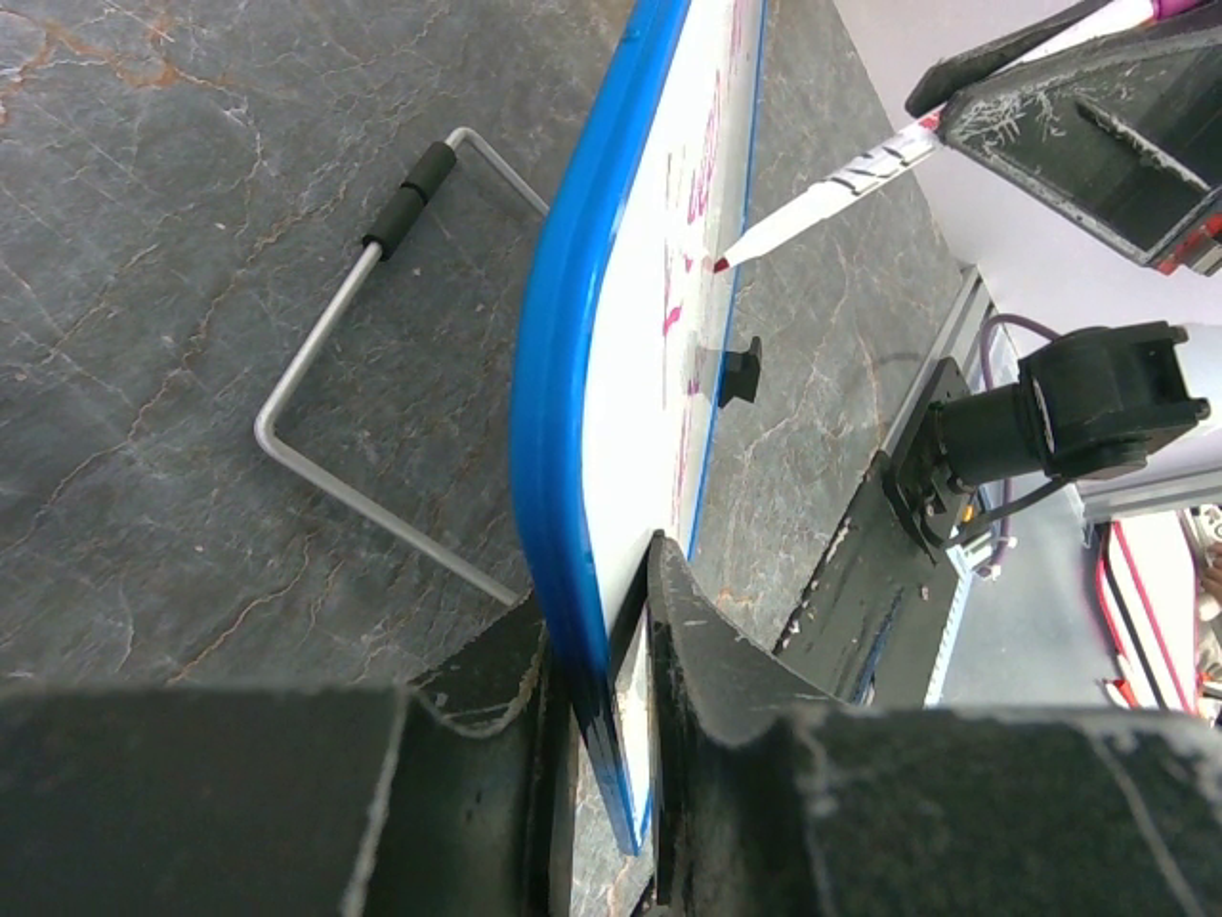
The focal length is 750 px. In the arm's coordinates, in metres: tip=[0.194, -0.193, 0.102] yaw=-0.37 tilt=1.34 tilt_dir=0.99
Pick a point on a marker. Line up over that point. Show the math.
Marker: at (913, 144)
Where the gripper would land: (388, 625)
Offset right in the image: about 0.064 m
Offset up in the image: about 0.113 m
Image right, in the arm's axes = (cos(yaw), sin(yaw)) = (cos(-0.37), sin(-0.37)) = (0.932, -0.362)
Image up, in the arm's axes = (-sin(yaw), cos(yaw)) = (0.362, 0.932)
Move = offset right * image right + offset up * image up = 0.064 * (0.932, -0.362) + 0.113 * (0.362, 0.932) = (0.101, 0.082) m
New position = tip + move = (0.194, -0.193) + (0.101, 0.082) = (0.295, -0.111) m
Length of the move = sqrt(0.101^2 + 0.082^2) = 0.130 m
Lined up before moving (within 0.02 m)? 0.130 >= 0.02, so no
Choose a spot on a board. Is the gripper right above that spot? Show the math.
Board: at (604, 239)
Where the gripper would land: (388, 625)
Offset right in the image: about -0.061 m, ignoring height (the point only appears right of the landing spot because of the viewpoint)
Offset up in the image: about 0.004 m
Image right, in the arm's axes = (cos(yaw), sin(yaw)) = (cos(-0.37), sin(-0.37)) = (0.932, -0.362)
Image up, in the arm's axes = (-sin(yaw), cos(yaw)) = (0.362, 0.932)
Move = offset right * image right + offset up * image up = -0.061 * (0.932, -0.362) + 0.004 * (0.362, 0.932) = (-0.055, 0.026) m
New position = tip + move = (0.194, -0.193) + (-0.055, 0.026) = (0.139, -0.167) m
Length of the move = sqrt((-0.055)^2 + 0.026^2) = 0.061 m
Lined up (within 0.02 m)? 0.061 >= 0.02, so no
